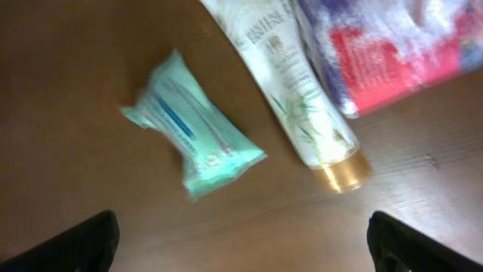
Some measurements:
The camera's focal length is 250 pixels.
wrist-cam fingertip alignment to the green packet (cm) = left: 5 and up: 0
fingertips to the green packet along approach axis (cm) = 12
